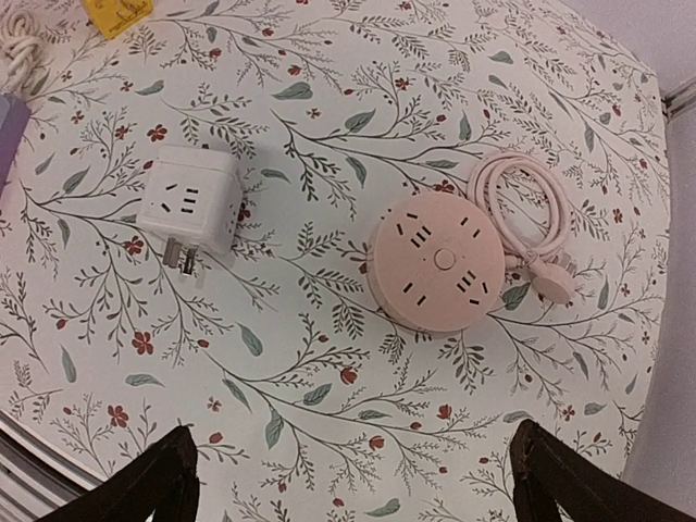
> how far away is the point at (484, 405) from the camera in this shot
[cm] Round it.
Somewhere near 27 cm.
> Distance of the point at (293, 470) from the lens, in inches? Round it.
Maybe 9 in.
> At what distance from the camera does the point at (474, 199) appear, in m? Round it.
Estimated at 0.29 m.
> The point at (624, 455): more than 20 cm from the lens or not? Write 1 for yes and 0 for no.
1
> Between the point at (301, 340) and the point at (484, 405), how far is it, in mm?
They're about 154 mm apart.
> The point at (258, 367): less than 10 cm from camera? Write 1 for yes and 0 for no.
0
